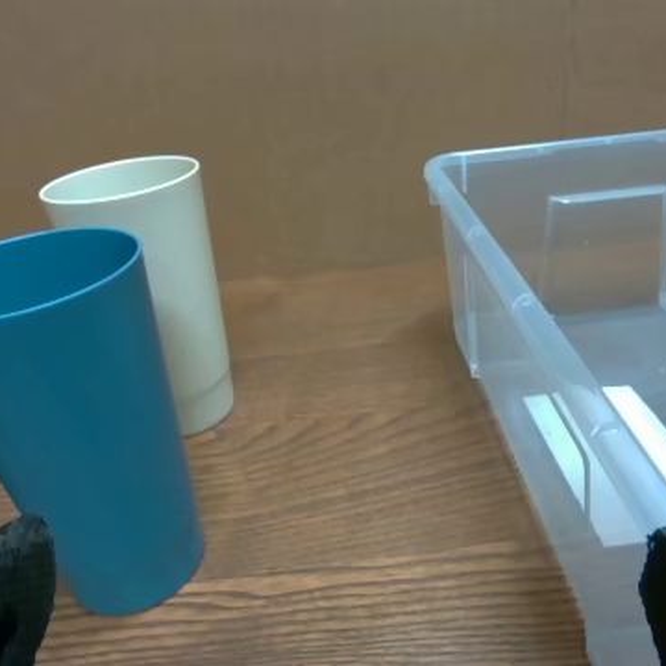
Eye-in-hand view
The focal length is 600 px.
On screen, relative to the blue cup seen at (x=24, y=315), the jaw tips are lower.
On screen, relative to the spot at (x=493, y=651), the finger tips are higher.
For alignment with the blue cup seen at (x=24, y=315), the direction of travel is left.
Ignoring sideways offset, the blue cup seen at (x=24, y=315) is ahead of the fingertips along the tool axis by 111 millimetres.
